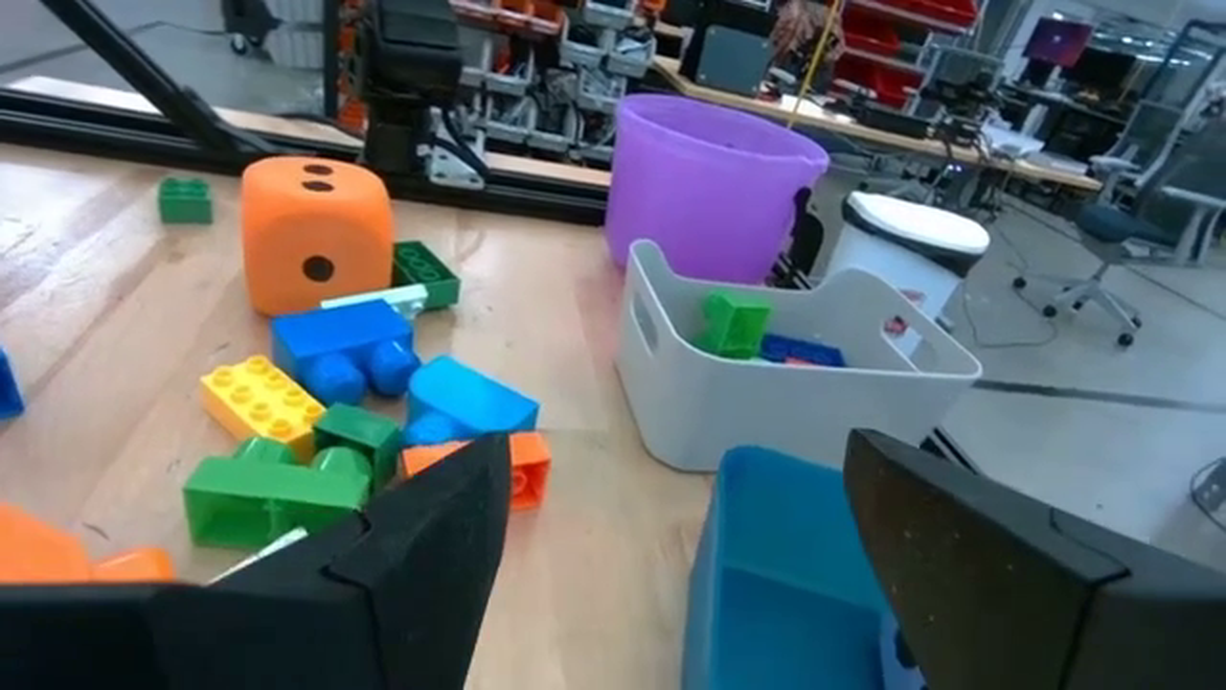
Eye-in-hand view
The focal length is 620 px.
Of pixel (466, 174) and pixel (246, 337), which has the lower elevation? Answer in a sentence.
Pixel (246, 337) is lower.

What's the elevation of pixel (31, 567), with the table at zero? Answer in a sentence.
It's 0.03 m up.

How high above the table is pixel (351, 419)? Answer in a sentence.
It's 0.03 m up.

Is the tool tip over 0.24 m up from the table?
No

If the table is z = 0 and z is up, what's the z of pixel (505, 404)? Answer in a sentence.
Its height is 0.03 m.

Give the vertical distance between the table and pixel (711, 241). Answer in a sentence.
It's 0.06 m up.

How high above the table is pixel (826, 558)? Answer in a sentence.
It's 0.02 m up.

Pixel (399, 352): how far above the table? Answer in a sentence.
It's 0.03 m up.

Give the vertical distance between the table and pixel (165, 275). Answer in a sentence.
It's 0.00 m up.

